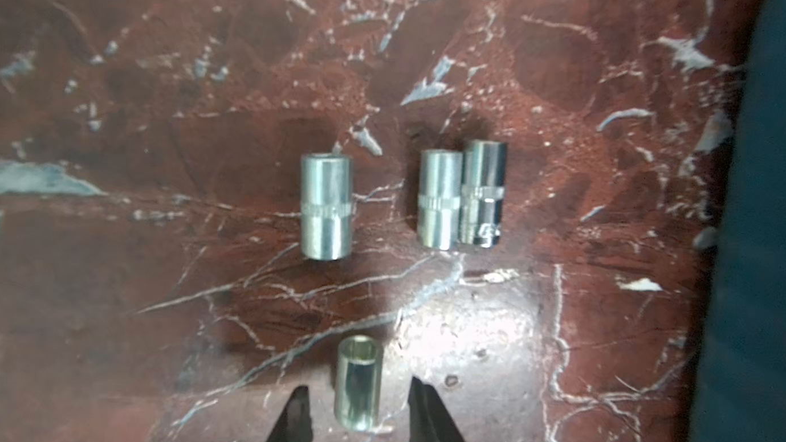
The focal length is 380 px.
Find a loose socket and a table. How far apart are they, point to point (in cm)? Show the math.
Loose socket: at (358, 391), depth ~ 10.1 cm
Table: at (53, 258), depth ~ 9.5 cm
Difference in the image plane ~ 8.3 cm
Depth difference = 10.1 - 9.5 = 0.6 cm
Distance = sqrt(difference in the image plane**2 + depth difference**2) = sqrt(8.3**2 + 0.6**2) = 8.3 cm
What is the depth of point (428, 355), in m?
0.12
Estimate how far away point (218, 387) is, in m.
0.11
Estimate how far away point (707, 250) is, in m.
0.12
